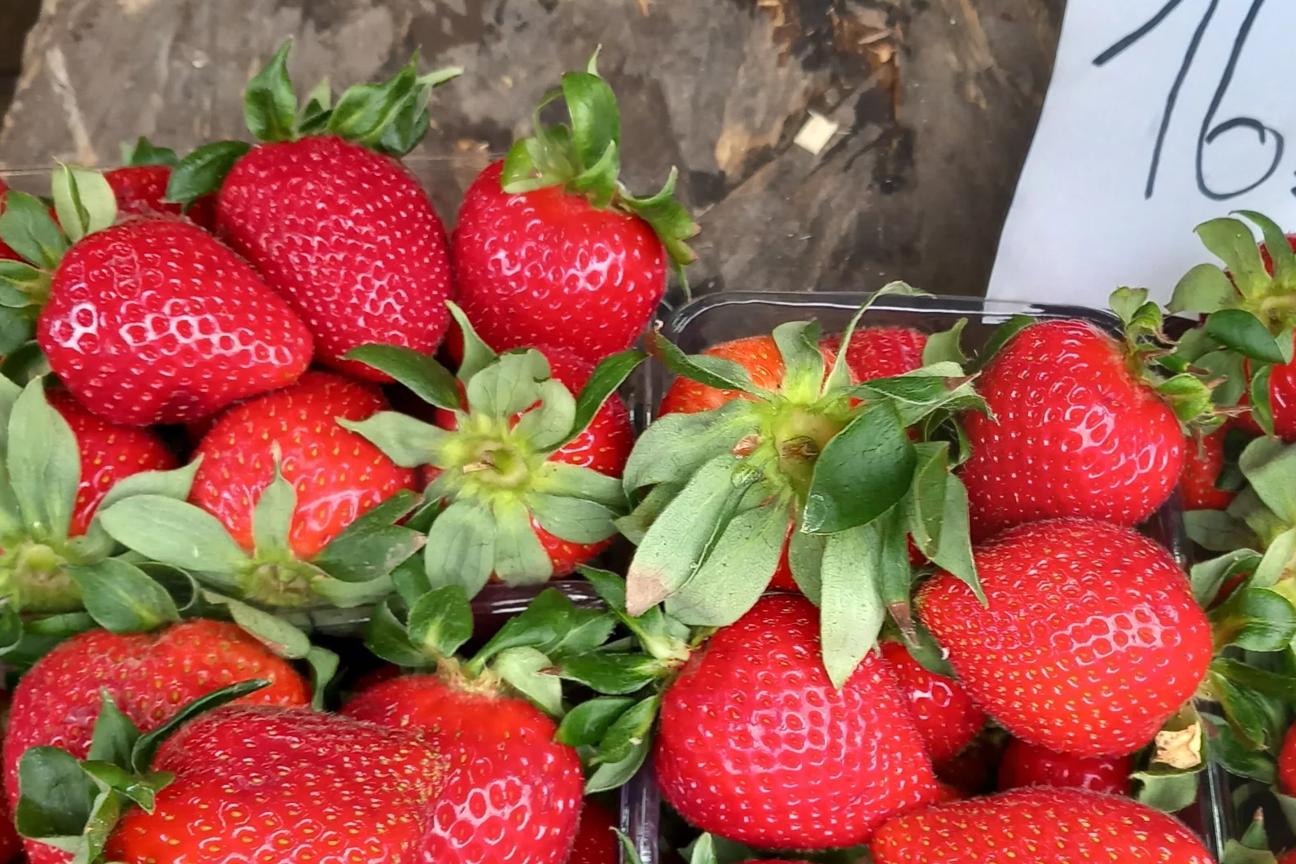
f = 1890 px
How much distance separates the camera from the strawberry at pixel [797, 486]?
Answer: 34.7 centimeters
